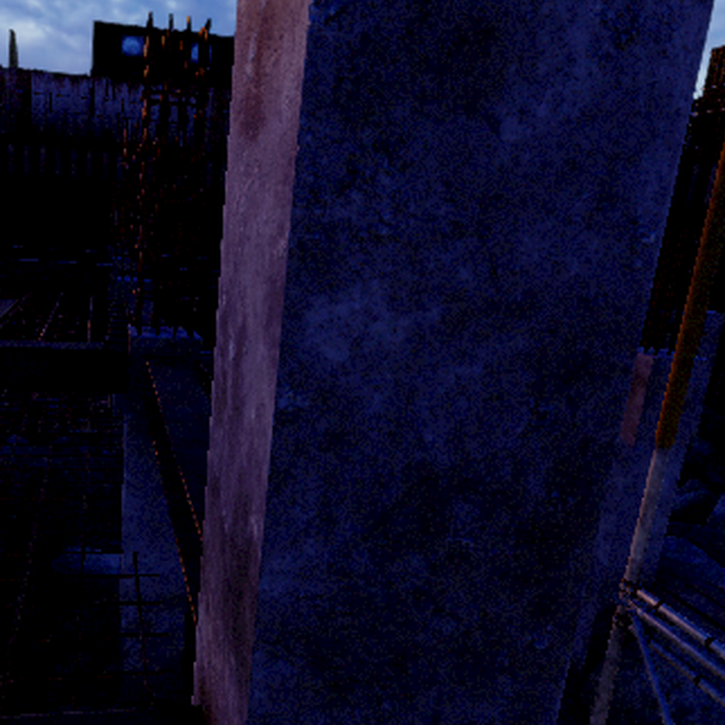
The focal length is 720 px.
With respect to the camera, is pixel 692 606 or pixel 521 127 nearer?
pixel 521 127

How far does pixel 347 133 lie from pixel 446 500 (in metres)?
0.60

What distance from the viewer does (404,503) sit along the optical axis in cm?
121

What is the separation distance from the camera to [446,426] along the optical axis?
1204 mm

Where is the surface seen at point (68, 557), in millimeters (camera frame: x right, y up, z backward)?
(-3514, -2342, -8005)

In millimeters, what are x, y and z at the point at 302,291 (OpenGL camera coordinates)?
(-94, 101, -1075)

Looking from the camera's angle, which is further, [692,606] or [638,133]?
[692,606]

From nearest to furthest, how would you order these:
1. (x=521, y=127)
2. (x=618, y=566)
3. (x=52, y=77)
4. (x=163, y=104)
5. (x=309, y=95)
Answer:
(x=309, y=95) → (x=521, y=127) → (x=163, y=104) → (x=618, y=566) → (x=52, y=77)

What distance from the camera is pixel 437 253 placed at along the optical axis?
3.73ft

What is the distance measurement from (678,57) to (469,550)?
0.82 metres

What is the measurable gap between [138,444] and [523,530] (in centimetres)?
522

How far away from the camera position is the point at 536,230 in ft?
3.89

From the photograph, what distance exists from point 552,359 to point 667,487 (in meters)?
7.42

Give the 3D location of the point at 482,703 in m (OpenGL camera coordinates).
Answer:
(0.21, -0.63, -1.35)

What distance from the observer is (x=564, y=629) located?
137 centimetres

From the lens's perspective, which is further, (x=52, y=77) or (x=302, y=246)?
(x=52, y=77)

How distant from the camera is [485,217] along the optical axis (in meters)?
1.15

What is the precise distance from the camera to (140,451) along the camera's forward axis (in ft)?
19.8

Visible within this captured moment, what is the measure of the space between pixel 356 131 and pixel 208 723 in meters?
1.31

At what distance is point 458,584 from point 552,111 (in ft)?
2.52

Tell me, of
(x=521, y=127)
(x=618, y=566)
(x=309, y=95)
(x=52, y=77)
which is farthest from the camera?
(x=52, y=77)

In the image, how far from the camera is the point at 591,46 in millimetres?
1153

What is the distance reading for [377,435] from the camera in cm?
117
